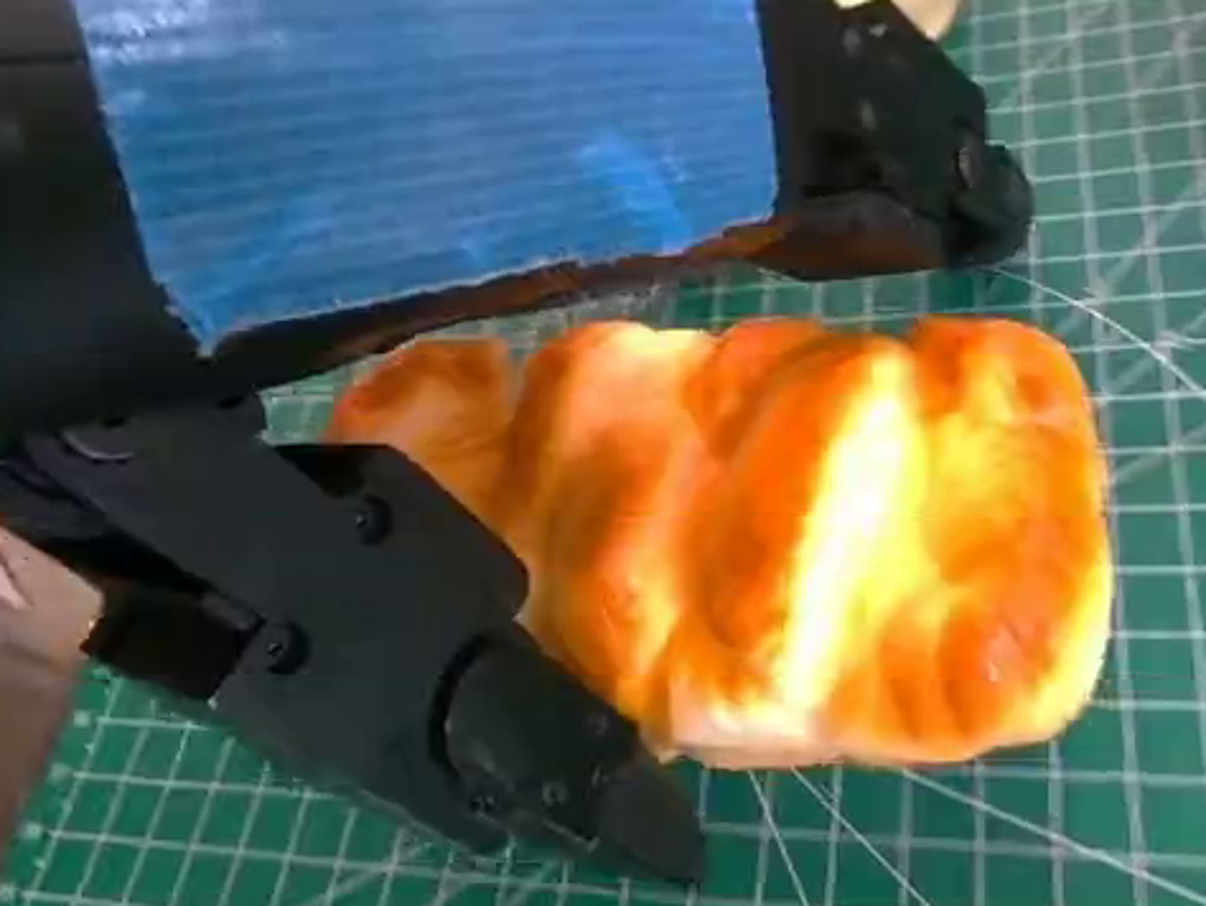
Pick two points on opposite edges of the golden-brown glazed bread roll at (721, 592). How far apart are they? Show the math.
Physical size ≈ 5.4 cm
Opposite edges: (715, 335), (726, 765)
Size in pixels = √((726 - 715)² + (765 - 335)²) = 430 px
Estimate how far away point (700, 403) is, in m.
0.13
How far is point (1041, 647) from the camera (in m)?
0.10
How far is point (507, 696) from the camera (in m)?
0.09
